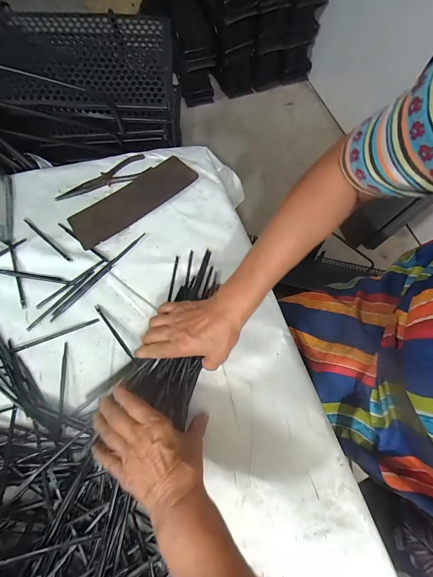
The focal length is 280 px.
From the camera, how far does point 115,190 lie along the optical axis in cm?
56.6

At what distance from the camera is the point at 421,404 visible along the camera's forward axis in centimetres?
24.5

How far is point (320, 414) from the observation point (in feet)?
1.27

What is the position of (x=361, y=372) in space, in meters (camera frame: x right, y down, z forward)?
(0.236, 0.137, 0.455)

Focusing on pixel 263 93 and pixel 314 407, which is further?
pixel 263 93

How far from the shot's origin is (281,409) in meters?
0.40

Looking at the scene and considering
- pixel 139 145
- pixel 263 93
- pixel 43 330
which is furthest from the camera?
pixel 263 93

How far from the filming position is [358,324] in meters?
0.44

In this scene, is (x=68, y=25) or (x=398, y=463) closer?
(x=398, y=463)

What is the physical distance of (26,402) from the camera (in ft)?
1.31

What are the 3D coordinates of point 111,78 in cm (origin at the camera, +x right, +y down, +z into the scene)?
(-17.6, -35.2, 46.7)

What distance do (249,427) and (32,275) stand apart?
433 mm

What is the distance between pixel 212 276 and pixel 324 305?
0.637ft

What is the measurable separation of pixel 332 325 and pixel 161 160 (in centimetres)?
47.5

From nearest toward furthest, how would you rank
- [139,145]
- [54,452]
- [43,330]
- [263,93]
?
1. [54,452]
2. [43,330]
3. [139,145]
4. [263,93]

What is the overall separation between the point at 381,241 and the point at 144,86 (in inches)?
39.07

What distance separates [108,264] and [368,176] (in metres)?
0.40

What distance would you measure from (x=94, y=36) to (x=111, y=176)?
217 millimetres

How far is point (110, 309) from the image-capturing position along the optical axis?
0.46 meters

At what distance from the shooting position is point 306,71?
1568 mm

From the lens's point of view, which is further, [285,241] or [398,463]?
[398,463]

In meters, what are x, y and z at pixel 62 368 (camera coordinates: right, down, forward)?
(-0.235, 0.123, 0.426)

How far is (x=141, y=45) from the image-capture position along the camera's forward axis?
48.1 centimetres
